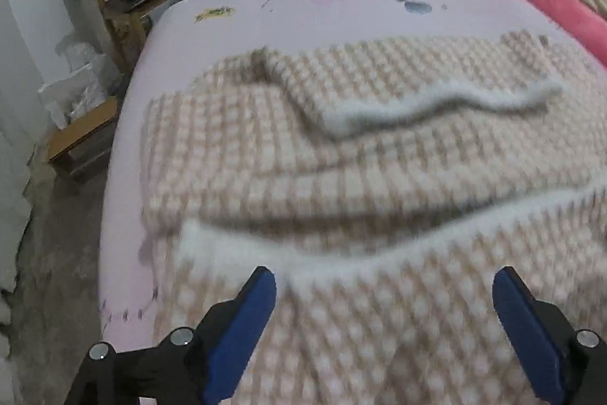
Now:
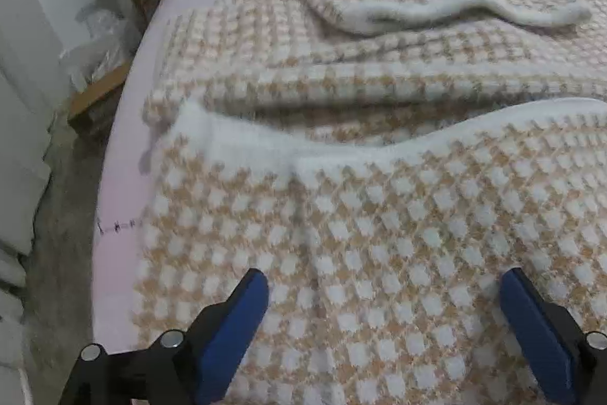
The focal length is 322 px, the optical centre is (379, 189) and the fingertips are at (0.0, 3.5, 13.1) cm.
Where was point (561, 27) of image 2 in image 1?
[532, 106]
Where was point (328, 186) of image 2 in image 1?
[320, 297]
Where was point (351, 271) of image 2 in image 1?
[345, 367]
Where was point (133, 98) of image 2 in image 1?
[121, 181]
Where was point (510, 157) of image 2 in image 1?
[477, 266]
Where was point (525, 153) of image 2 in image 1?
[490, 261]
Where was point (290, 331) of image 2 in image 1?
out of view
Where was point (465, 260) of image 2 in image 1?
[438, 356]
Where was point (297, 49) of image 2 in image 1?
[281, 152]
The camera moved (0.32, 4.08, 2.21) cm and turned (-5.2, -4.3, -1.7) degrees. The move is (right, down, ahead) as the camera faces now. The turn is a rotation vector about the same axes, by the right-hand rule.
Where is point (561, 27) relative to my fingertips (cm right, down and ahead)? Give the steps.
In image 1: (532, 106)
Lens distortion: too large to triangulate
Estimated depth ≈ 20.3 cm
Right of the camera ≈ 14.5 cm
Down from the camera ≈ -12.9 cm
From the fingertips = (right, down, depth) − fingertips = (14.5, -12.9, 20.3) − (0.0, 3.5, 13.1) = (14.5, -16.4, 7.2) cm
Between the fingers? no
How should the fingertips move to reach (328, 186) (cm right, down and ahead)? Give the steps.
In image 1: (320, 297)
Lens distortion: too large to triangulate
Estimated depth ≈ 13.9 cm
Right of the camera = (x − centre x) × depth ÷ focal length = (328 − 379) × 13.9 ÷ 322 = -2.2 cm
Down from the camera = (y − centre y) × depth ÷ focal length = (186 − 189) × 13.9 ÷ 322 = -0.1 cm
From the fingertips = (right, down, depth) − fingertips = (-2.2, -0.1, 13.9) − (0.0, 3.5, 13.1) = (-2.2, -3.6, 0.8) cm
Between the fingers? no
